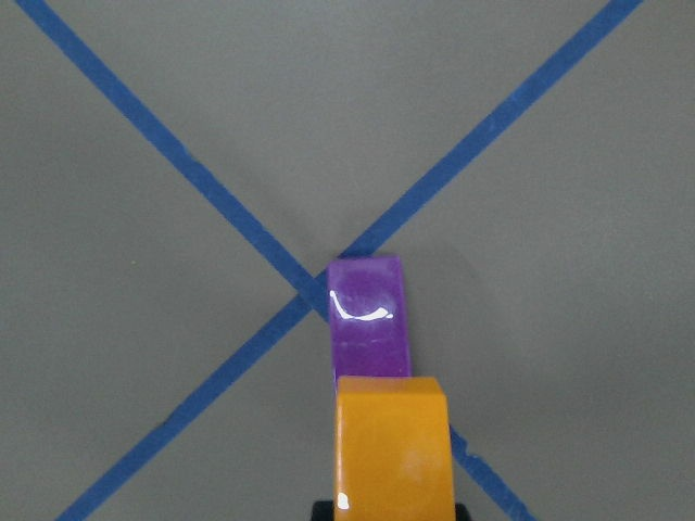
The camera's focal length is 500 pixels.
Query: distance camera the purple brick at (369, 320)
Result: 199 mm
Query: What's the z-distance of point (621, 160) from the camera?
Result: 217 mm
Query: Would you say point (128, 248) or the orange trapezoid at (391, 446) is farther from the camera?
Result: point (128, 248)
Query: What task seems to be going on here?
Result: Probably stacking or placing blocks
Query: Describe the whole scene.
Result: A plain grey surface is marked with two blue lines that cross in an X. A shiny purple block lies near the crossing, and an orange block at the bottom of the view partly overlaps it. Small dark parts, probably of the gripper, show on either side of the orange block at the bottom edge.
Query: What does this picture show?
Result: It shows an orange block in front of a shiny purple block on a grey surface with crossed blue lines.
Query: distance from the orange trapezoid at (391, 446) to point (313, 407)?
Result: 93 mm
